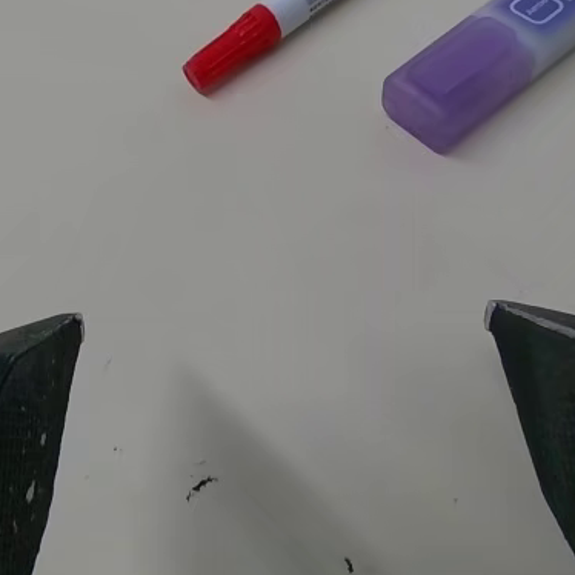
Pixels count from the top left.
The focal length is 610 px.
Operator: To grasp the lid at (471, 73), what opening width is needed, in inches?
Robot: Approx. 0.9 in.
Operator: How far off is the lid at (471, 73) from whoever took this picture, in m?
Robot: Approx. 0.153 m.
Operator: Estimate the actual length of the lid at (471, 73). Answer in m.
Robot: Approx. 0.037 m.
